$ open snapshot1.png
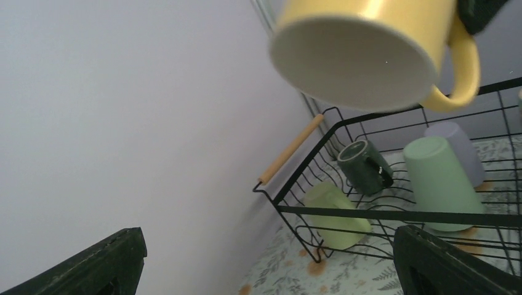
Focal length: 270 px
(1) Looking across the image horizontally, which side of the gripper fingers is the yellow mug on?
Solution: right
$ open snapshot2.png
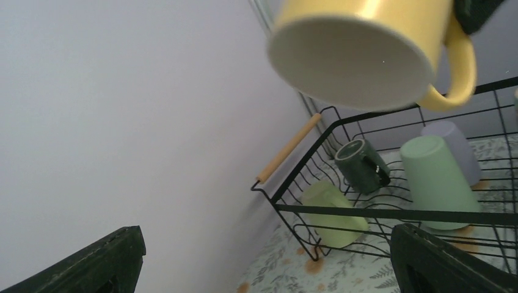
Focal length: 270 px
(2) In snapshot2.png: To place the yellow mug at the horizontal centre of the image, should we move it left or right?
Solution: left
